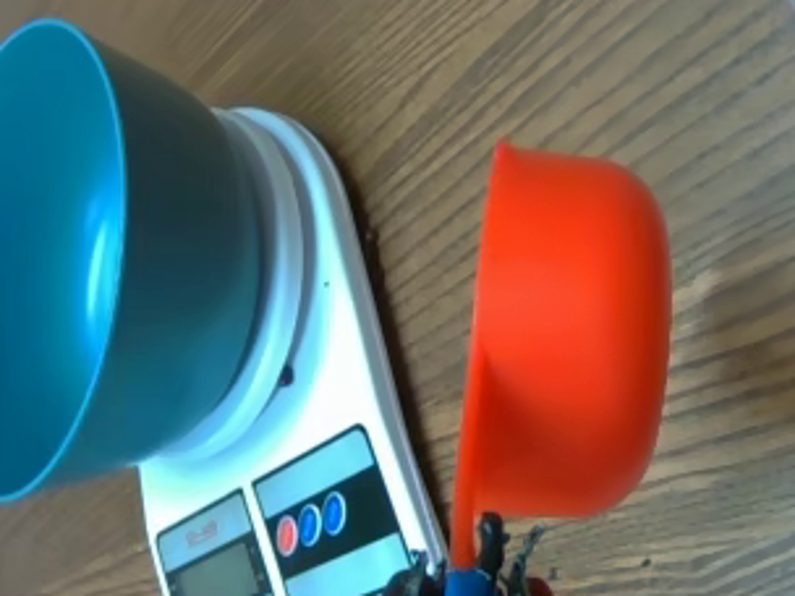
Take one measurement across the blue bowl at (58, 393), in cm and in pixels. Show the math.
True size ~ 13.7 cm
Opposite edges: (92, 40), (92, 474)
Size in the image = 474 - 40 = 434 px
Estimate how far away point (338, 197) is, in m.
0.32
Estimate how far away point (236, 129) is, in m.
0.32
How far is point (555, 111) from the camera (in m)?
0.28
